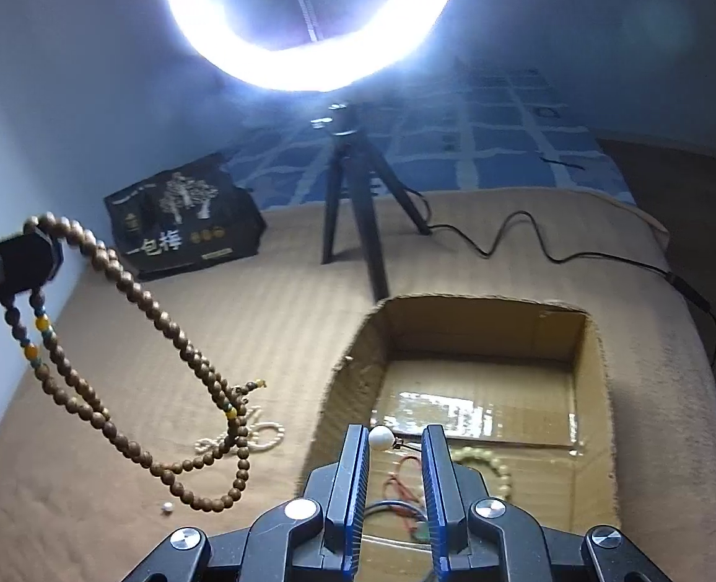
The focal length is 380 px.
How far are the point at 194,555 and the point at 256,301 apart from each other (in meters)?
0.40

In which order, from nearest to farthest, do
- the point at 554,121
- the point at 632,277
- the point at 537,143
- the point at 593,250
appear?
1. the point at 632,277
2. the point at 593,250
3. the point at 537,143
4. the point at 554,121

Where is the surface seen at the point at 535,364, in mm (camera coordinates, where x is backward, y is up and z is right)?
(-280, -57, 143)

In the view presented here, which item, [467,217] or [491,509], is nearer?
[491,509]

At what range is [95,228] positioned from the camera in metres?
0.70

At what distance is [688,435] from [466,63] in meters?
1.01

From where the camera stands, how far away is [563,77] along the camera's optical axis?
1210 mm

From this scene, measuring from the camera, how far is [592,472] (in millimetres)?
182

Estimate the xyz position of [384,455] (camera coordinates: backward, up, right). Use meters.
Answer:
(-0.263, -0.121, 0.019)

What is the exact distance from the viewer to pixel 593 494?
17.1 cm

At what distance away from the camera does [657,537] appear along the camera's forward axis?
15.8 cm

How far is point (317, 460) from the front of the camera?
0.22 m

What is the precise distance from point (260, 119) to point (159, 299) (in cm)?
80.2

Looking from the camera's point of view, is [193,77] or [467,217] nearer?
[467,217]

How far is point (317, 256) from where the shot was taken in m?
0.48

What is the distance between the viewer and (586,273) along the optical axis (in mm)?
352

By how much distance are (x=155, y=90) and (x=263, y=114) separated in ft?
1.18

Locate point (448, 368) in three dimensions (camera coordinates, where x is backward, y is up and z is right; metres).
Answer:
(-0.301, -0.063, 0.074)

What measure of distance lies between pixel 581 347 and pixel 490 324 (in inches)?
2.92

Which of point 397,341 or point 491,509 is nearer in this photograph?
point 491,509

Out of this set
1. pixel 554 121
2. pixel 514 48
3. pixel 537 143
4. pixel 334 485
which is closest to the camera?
pixel 334 485

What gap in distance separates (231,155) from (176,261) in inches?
22.61

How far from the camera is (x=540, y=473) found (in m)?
0.22
